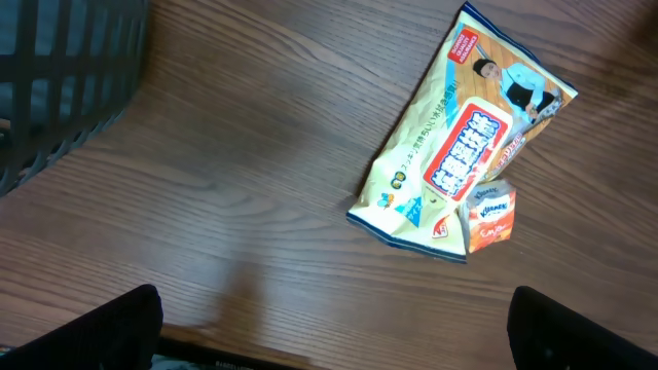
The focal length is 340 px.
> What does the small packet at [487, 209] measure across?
approximately 0.053 meters
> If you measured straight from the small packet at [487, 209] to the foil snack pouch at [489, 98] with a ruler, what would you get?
approximately 0.112 meters
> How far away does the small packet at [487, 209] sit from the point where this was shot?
approximately 0.344 meters
